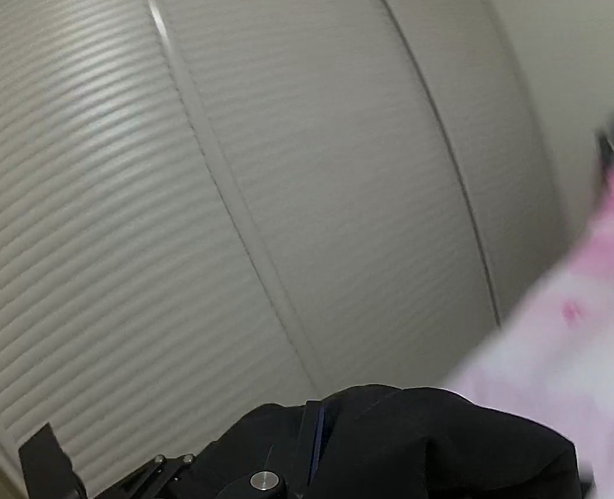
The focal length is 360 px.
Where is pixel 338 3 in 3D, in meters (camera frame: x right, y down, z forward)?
(0.086, -0.934, 1.126)

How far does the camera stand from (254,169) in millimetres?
961

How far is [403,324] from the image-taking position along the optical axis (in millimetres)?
1178

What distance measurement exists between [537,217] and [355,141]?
3.919ft

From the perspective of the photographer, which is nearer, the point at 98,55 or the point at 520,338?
the point at 520,338

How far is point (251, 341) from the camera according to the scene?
927 mm

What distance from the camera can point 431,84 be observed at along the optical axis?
4.273ft

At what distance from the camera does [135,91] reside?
80.1cm

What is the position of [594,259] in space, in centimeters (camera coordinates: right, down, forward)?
(72.7, -1.0, 71.2)

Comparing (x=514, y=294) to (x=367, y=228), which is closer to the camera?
(x=367, y=228)

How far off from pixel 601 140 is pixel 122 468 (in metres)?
2.289

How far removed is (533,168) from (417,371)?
130.6 centimetres

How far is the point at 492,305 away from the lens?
4.681 ft

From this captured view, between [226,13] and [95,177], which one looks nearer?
[95,177]

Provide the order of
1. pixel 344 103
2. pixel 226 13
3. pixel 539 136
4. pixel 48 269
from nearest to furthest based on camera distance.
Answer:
pixel 48 269 < pixel 226 13 < pixel 344 103 < pixel 539 136

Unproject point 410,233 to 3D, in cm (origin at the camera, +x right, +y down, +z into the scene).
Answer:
(35.2, -5.9, 121.3)

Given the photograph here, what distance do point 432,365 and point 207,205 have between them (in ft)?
3.176

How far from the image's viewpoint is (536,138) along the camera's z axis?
5.554 feet

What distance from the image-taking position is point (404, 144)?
4.022 ft

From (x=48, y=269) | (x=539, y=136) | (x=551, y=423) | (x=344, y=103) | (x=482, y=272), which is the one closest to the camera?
(x=551, y=423)

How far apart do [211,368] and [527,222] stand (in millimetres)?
1607

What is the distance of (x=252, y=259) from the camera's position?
94.3cm

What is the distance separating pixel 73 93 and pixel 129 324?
613 millimetres
